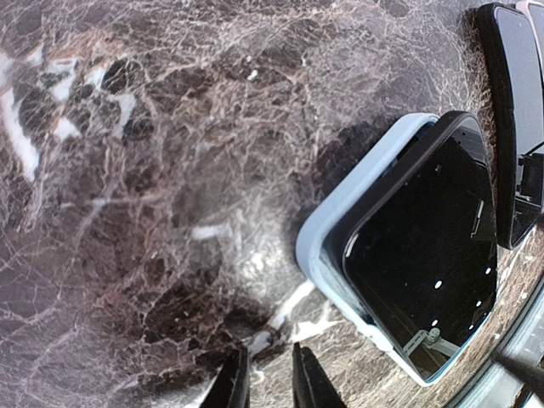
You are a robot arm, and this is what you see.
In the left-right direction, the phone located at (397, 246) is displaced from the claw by 1.5 in to the right.
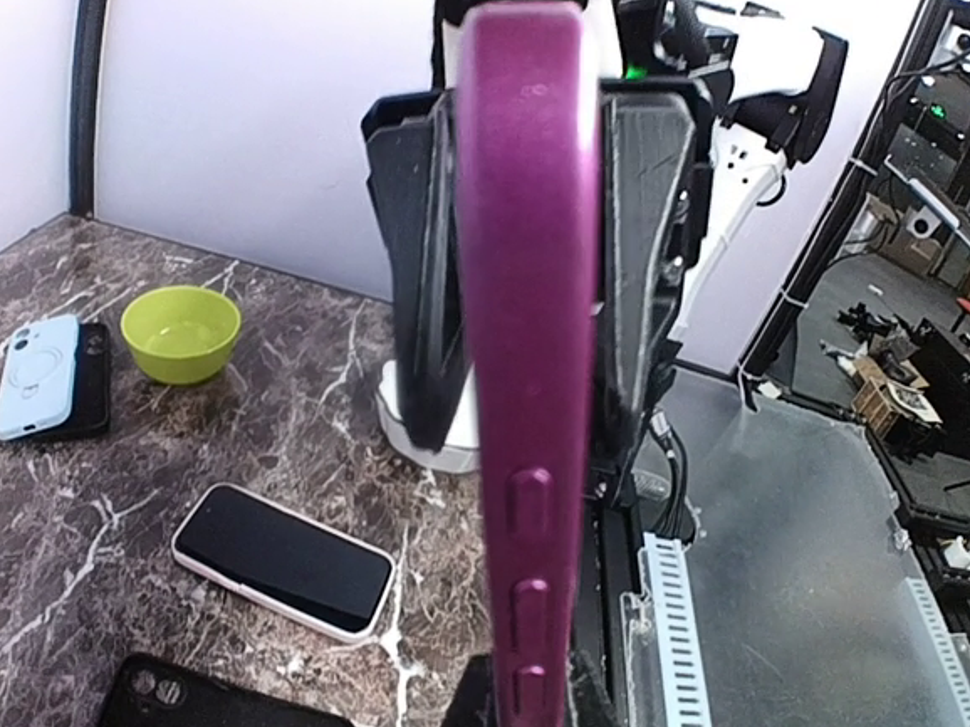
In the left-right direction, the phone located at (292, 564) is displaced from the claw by 6.1 in to the left.
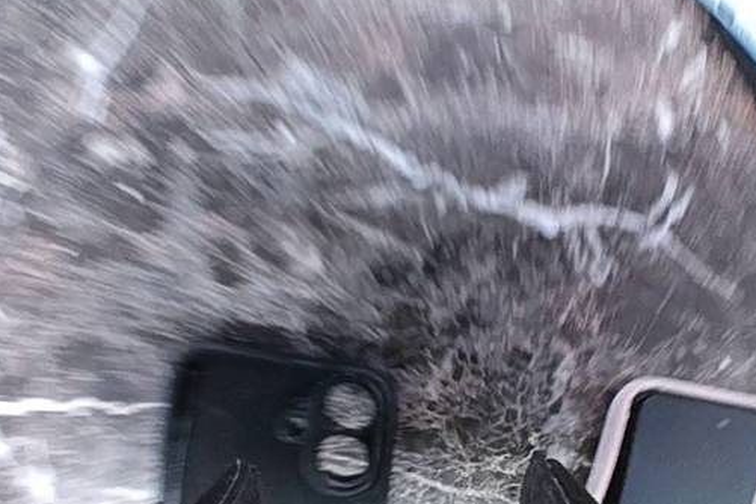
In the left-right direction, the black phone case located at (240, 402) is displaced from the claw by 2.0 in to the left.
